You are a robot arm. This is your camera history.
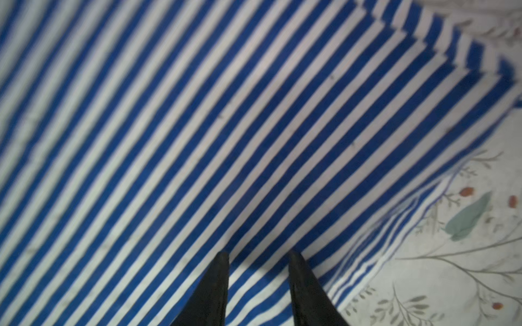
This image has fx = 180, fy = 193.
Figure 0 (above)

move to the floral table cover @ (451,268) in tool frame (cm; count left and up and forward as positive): -12.2, -2.1, +1.0
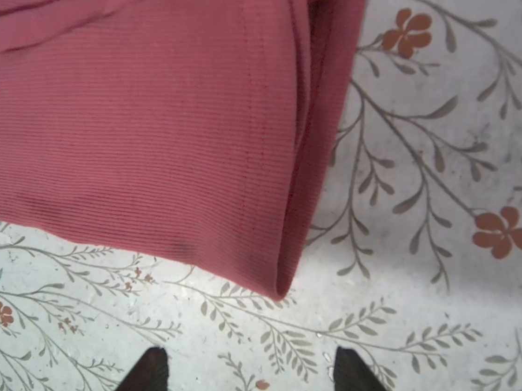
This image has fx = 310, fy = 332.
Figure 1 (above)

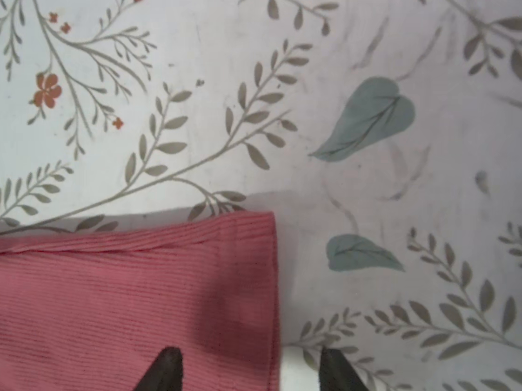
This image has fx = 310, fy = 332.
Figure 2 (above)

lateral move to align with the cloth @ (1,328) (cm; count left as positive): +9.8
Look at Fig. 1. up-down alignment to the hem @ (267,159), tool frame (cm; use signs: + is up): +4.3
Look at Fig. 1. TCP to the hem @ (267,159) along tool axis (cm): 4.9
